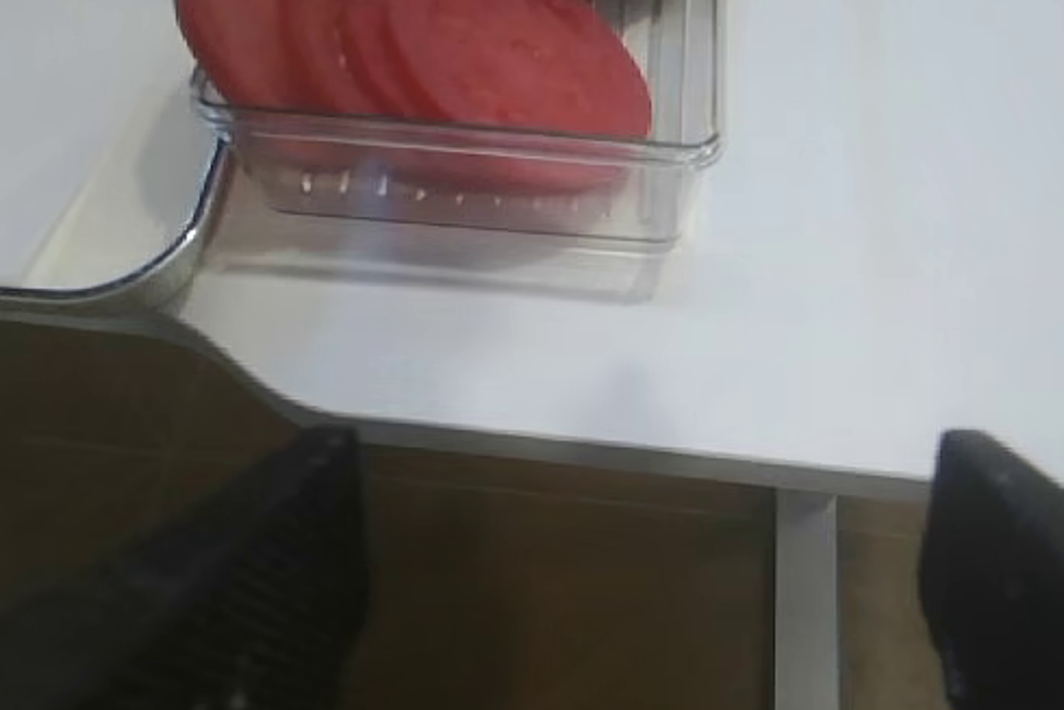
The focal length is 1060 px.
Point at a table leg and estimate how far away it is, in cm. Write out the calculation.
Pixel: (804, 650)
Endpoints: (774, 650), (839, 650)
Apparent span = 839 - 774 = 65 px
Physical span ≈ 6.8 cm
Distance = focal length × physical span / apparent span = 1060 × 6.8 / 65 = 110.9 cm
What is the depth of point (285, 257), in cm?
29.9
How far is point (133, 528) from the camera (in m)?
1.12
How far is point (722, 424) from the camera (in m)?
0.28
